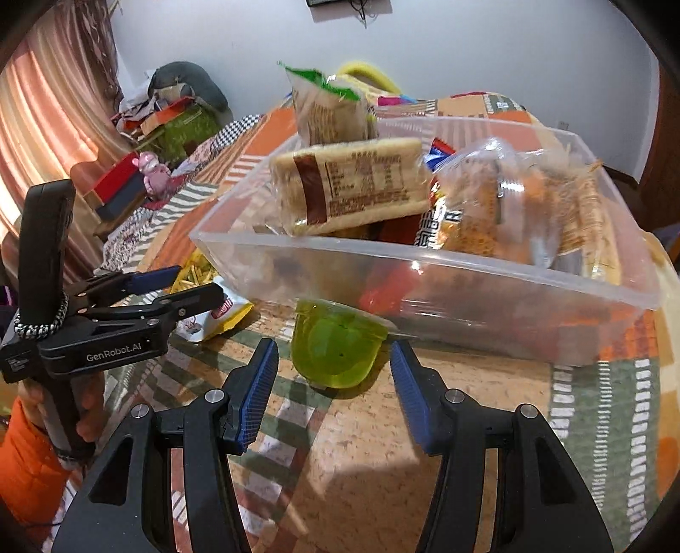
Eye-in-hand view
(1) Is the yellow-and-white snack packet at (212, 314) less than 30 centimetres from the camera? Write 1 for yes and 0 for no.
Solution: 1
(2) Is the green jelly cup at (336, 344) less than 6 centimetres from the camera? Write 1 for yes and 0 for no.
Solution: 0
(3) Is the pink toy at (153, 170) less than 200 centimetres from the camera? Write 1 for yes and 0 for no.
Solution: 1
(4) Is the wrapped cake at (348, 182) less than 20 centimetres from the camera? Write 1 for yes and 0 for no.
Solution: 1
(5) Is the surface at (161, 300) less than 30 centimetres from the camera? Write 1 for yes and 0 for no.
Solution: 1
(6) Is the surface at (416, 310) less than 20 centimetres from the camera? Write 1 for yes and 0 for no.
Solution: 1
